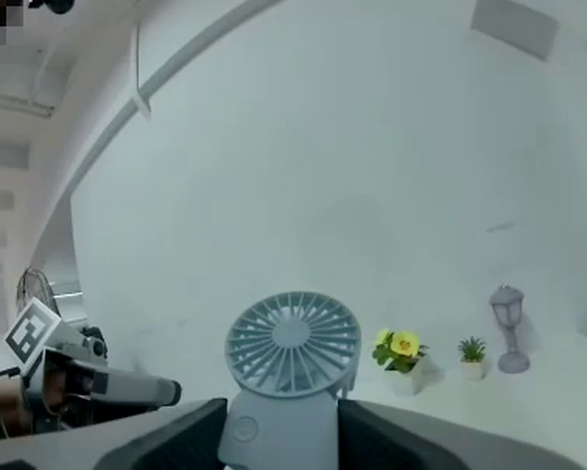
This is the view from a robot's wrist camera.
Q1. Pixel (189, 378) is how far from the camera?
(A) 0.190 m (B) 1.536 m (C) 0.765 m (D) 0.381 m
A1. C

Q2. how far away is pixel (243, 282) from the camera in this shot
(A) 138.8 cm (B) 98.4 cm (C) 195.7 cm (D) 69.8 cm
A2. D

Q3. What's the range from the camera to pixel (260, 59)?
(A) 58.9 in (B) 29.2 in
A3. B

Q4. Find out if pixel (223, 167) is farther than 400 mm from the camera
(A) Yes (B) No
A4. A

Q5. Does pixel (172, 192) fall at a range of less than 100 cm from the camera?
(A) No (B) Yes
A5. B

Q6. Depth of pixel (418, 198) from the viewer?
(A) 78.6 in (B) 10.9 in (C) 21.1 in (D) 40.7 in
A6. C

